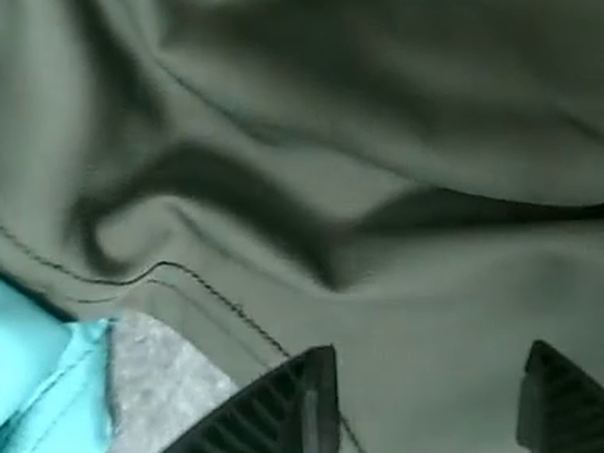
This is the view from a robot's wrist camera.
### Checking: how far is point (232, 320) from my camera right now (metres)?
roughly 0.20 m

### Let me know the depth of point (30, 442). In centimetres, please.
roughly 20 cm

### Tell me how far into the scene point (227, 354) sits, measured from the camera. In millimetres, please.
roughly 207 mm

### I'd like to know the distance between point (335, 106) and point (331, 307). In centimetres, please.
roughly 6 cm

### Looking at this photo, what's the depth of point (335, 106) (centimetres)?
roughly 17 cm

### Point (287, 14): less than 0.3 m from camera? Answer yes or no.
yes

